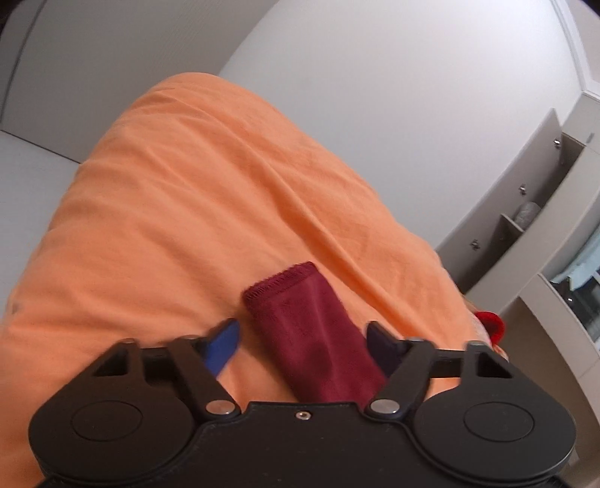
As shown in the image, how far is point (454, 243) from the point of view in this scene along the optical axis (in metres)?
1.660

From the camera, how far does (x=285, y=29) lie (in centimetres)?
79.1

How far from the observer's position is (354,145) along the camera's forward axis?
117.8 centimetres

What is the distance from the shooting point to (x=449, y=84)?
1.026m

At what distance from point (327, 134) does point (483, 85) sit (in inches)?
36.17

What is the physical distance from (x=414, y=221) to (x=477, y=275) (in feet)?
2.959

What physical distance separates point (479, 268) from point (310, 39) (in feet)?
6.226

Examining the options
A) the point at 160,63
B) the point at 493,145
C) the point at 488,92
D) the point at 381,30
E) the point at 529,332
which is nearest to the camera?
the point at 160,63

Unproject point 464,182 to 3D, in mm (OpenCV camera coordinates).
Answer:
(911, -452, 1390)

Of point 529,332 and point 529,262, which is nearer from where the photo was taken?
point 529,262

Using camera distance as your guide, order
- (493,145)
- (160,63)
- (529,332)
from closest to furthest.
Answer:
(160,63)
(493,145)
(529,332)

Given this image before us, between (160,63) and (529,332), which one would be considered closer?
(160,63)

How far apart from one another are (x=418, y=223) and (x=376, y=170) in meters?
0.457

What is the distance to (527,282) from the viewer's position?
1.291 meters

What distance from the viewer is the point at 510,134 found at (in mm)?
1225

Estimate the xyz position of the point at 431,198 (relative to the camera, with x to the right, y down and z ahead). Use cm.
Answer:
(69.5, -34.7, 142.6)

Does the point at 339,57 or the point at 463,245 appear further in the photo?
the point at 463,245

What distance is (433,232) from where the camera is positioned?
1.579 m

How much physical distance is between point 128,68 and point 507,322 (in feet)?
7.820

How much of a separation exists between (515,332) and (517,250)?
0.667m

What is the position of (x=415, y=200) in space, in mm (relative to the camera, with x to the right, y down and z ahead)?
(598, -327, 1424)

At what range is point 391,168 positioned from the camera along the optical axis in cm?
128.2

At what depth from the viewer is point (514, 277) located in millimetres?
1367
